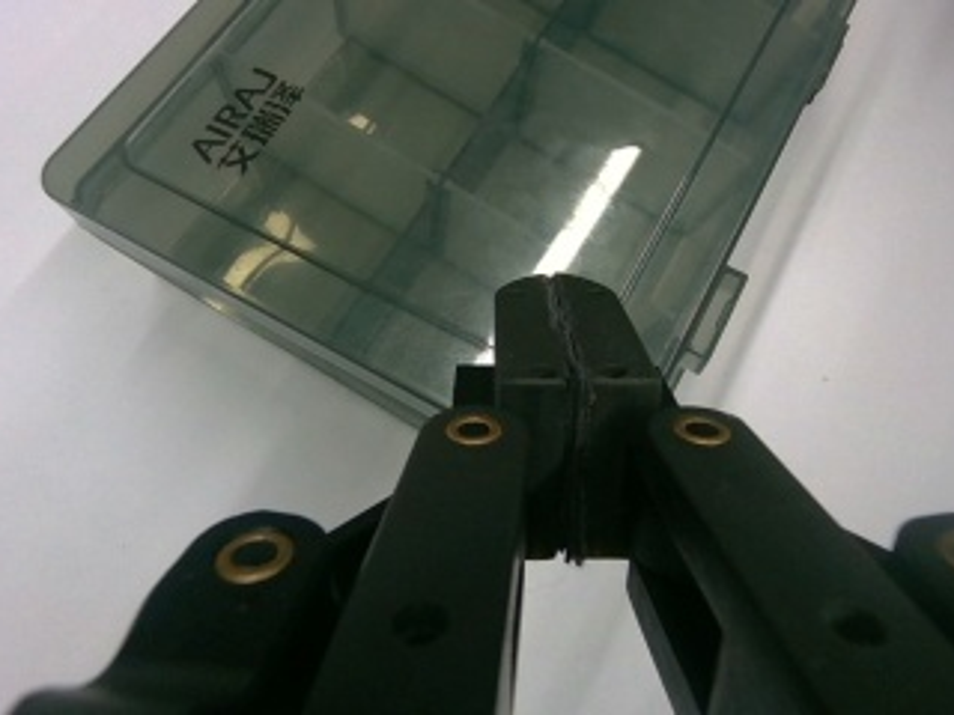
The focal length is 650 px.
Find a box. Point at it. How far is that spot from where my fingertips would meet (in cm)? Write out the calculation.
Where the fingertips would meet: at (561, 369), depth ≈ 11.2 cm
Box: at (469, 177), depth ≈ 19.8 cm
Ahead = object depth - fingertip depth = 19.8 - 11.2 = 8.6 cm
Right of the fingertips ≈ -2.0 cm
Down from the fingertips ≈ -5.7 cm
Straight-line distance = sqrt(ahead^2 + right^2 + down^2) = sqrt(8.6^2 + (-2.0)^2 + (-5.7)^2) = 10.5 cm
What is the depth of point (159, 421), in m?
0.169
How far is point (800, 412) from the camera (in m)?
0.194
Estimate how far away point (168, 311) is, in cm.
17.7
